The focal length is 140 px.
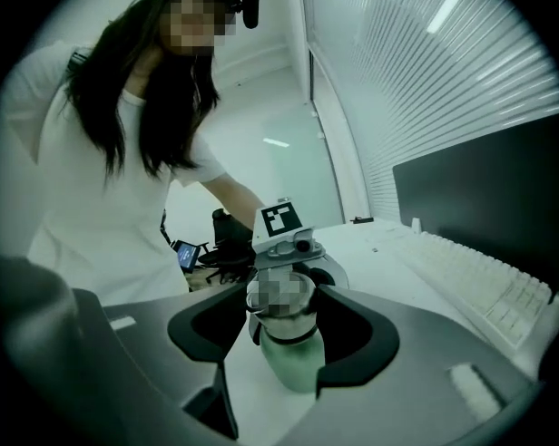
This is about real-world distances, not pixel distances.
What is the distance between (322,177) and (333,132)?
571 millimetres

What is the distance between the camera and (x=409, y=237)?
336mm

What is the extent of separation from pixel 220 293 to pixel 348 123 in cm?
105.1

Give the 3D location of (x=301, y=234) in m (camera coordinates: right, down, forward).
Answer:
(0.030, 0.015, 0.181)

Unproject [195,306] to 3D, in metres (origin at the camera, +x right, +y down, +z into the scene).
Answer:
(-0.048, 0.048, 0.065)

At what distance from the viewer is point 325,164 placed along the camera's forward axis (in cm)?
160.5

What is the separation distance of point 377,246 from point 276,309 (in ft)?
1.407

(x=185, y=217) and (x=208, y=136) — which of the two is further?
(x=185, y=217)

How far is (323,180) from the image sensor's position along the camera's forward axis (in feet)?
5.427

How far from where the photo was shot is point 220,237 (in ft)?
5.790

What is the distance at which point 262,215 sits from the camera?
0.676ft

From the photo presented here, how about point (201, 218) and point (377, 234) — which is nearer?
point (377, 234)

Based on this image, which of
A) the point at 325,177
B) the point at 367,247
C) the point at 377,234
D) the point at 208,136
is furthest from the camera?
the point at 208,136

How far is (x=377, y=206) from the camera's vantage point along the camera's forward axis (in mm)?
665

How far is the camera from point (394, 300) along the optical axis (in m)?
0.171

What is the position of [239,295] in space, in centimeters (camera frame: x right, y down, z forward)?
(-3.1, 5.6, 9.5)

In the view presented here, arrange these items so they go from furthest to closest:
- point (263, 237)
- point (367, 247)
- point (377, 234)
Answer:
point (377, 234) > point (367, 247) > point (263, 237)

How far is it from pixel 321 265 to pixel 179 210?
2777 millimetres

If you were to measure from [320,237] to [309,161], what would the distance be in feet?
4.419

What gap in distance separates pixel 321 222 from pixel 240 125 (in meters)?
1.868

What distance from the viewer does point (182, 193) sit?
83.09 inches

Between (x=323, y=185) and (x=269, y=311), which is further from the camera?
(x=323, y=185)

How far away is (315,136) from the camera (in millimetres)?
1564
